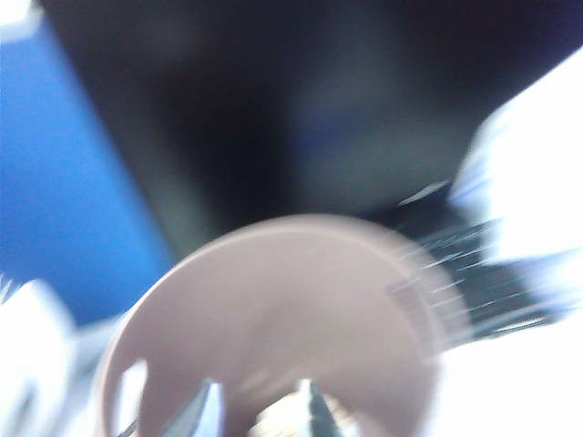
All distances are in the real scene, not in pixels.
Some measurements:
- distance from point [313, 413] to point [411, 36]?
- 37.1 cm
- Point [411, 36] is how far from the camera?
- 37.6 cm
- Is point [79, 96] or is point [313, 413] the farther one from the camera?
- Point [79, 96]
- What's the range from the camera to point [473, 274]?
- 54.6 cm
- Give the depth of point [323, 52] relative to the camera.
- 36.7 cm
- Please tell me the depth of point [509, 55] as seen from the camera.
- 41.4 cm
